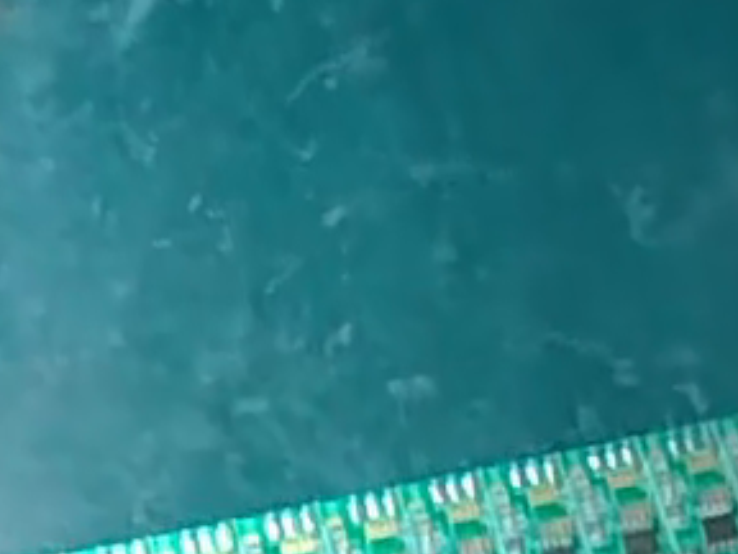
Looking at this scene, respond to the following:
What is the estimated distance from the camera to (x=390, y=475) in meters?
0.241

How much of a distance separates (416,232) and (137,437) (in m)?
0.056

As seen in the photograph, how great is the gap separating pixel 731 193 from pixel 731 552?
0.065m

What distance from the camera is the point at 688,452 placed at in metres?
0.244

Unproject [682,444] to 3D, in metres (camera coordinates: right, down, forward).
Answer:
(0.046, 0.025, 0.245)

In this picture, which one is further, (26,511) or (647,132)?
(647,132)

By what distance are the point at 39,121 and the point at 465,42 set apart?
75 mm

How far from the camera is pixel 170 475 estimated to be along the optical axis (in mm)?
240

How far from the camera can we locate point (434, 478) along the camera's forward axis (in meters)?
0.240

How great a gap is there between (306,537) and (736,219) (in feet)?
0.294

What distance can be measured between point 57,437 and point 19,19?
0.081m

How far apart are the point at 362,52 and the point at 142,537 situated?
9.7cm

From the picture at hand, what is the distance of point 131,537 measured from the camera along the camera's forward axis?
0.764 feet

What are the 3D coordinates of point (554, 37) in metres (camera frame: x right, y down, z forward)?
(0.033, -0.042, 0.295)

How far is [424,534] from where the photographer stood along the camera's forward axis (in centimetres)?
23.5

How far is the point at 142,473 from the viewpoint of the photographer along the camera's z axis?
241mm

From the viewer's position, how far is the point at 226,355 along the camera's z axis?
253mm

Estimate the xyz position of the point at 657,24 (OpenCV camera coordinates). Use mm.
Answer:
(51, -45, 298)

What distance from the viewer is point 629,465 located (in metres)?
0.243
